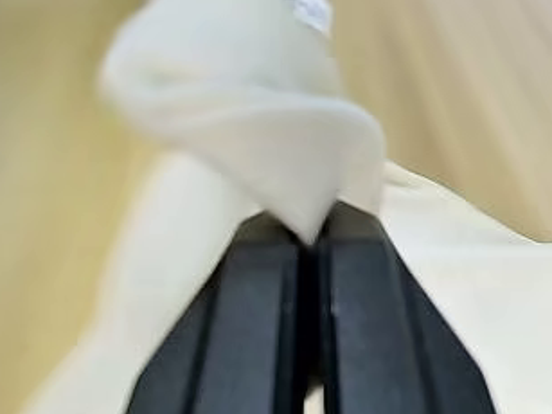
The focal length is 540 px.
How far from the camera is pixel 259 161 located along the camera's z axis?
84 millimetres

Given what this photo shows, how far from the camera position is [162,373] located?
0.07 metres

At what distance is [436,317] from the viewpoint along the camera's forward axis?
0.07m

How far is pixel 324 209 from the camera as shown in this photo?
8.3 cm

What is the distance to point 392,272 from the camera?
72 millimetres

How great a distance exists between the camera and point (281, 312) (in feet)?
0.22
